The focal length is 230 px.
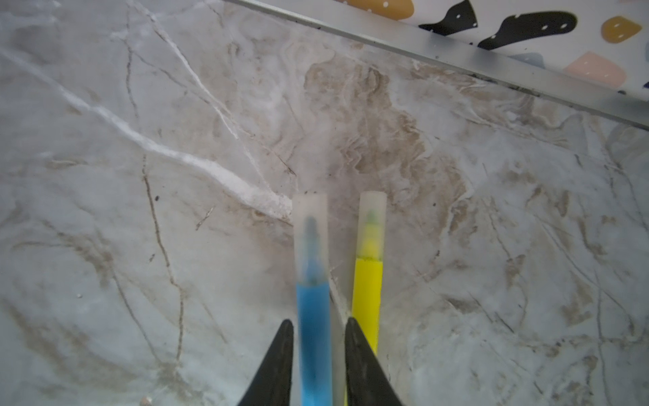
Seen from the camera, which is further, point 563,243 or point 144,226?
point 563,243

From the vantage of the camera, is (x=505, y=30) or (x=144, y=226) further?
(x=505, y=30)

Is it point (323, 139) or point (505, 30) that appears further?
point (505, 30)

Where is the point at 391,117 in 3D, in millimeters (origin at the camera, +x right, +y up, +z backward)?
(47, 50, -148)

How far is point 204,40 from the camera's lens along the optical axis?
5.38 inches

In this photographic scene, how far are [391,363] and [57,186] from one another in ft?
0.654

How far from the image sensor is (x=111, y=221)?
0.118 metres

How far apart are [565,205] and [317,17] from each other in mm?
210

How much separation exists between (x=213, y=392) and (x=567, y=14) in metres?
0.309

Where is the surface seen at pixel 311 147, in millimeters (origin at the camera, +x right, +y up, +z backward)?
(-5, 30, -138)

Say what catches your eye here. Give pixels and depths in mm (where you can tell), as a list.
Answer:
- blue pen (313, 316): 111 mm
- yellow pen (367, 280): 120 mm
- frosted pen cap (311, 218)

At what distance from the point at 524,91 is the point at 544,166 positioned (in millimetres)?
56

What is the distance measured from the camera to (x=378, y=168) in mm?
142

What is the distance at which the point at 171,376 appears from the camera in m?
0.114

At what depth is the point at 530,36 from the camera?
0.566ft

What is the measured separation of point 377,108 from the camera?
14.7 centimetres

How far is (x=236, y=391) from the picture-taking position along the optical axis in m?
0.117

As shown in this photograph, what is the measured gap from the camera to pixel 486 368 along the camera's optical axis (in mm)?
137
